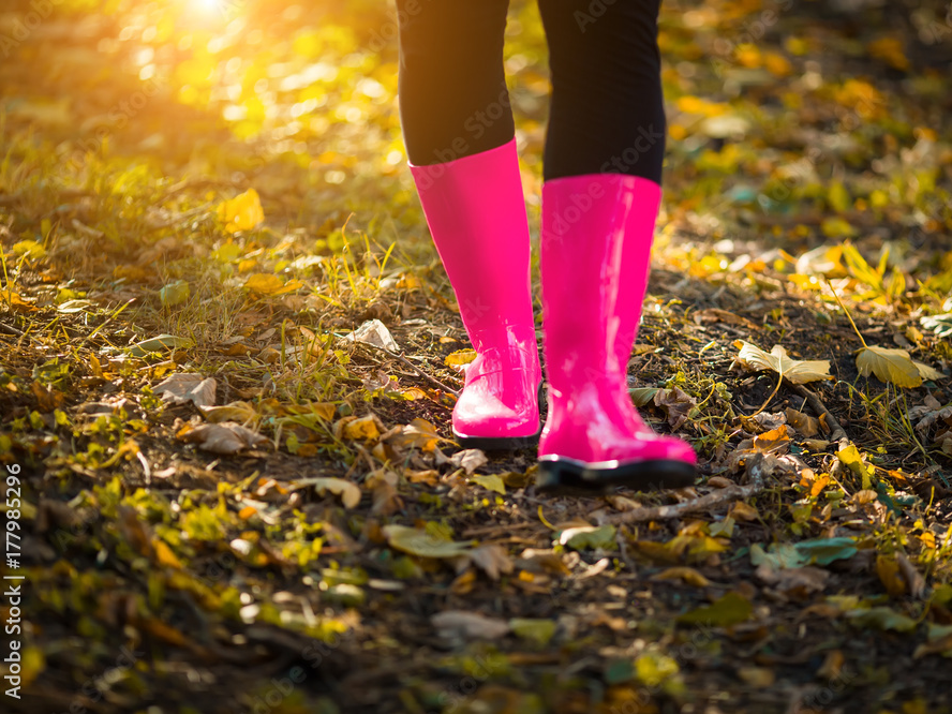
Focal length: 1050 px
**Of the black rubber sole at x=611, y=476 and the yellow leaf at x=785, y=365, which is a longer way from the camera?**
The yellow leaf

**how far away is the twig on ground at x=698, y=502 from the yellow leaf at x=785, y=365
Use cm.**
35.2 centimetres

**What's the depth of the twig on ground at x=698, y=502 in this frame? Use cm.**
125.4 centimetres

